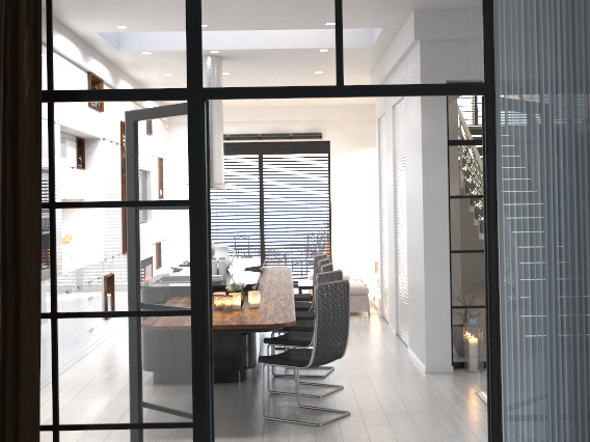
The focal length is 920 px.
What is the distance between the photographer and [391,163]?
433 inches

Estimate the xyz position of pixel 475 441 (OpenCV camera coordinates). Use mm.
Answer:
(1190, 1456, 6124)

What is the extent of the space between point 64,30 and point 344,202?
1275 cm

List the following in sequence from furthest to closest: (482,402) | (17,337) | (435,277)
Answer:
1. (435,277)
2. (482,402)
3. (17,337)

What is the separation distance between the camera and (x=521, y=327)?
4060mm

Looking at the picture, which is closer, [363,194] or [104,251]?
[104,251]

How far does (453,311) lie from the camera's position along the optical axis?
8714 millimetres

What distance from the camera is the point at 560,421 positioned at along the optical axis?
4.07m

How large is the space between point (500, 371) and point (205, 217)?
1.56m

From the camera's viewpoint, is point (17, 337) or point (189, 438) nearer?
point (17, 337)

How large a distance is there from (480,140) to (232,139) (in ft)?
28.4

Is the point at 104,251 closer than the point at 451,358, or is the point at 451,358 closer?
the point at 104,251

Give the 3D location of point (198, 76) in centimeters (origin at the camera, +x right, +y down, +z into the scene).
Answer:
(-45, -68, 428)

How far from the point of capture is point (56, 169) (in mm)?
4293

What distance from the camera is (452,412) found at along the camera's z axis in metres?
6.96

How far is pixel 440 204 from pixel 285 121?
28.3 ft

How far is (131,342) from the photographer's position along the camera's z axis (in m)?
4.31

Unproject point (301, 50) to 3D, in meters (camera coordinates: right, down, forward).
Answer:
(0.03, -0.80, 4.29)

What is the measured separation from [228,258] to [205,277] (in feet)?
18.1

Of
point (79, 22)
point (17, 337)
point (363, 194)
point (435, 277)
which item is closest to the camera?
point (17, 337)

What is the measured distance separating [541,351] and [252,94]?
174cm

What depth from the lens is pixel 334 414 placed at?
22.8ft

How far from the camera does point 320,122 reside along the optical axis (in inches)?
662
